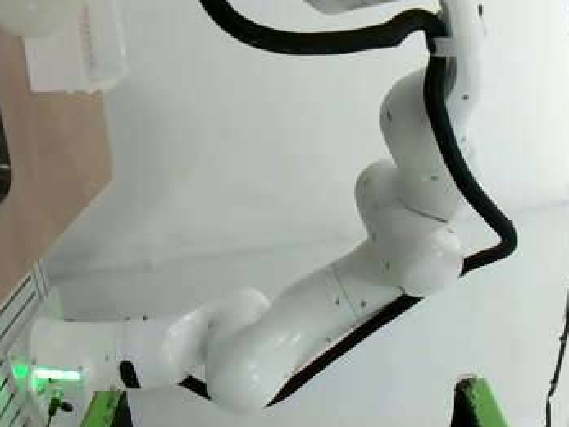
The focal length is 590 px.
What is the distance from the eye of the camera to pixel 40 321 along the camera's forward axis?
3.049 ft

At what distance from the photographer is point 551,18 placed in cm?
144.9

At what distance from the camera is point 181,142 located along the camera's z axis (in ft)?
5.471

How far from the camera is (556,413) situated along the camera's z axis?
75.74 inches

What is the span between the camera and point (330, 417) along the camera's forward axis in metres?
1.849

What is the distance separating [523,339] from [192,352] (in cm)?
126.7

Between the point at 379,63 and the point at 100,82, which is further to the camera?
the point at 379,63

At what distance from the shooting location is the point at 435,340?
5.799 feet

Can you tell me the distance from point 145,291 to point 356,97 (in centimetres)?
86.4

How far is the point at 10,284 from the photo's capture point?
21.94 inches

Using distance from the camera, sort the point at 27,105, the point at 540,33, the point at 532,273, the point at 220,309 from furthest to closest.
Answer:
1. the point at 532,273
2. the point at 540,33
3. the point at 220,309
4. the point at 27,105

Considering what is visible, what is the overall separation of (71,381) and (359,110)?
107.7 centimetres

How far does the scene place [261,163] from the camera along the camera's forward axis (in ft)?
5.554

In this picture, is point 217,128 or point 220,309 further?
point 217,128

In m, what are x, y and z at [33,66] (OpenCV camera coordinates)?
(-0.294, -0.173, 0.643)

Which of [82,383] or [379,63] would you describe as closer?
[82,383]

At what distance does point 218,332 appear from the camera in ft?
2.985

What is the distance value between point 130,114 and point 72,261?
49.8 cm

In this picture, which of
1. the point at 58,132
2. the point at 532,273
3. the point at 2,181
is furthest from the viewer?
the point at 532,273

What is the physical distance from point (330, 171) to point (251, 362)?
3.084 feet

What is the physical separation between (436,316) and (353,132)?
0.605 m

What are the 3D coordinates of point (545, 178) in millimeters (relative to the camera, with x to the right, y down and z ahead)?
(756, -102, 1614)

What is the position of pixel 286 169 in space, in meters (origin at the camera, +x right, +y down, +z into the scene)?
(0.005, -0.124, 1.699)
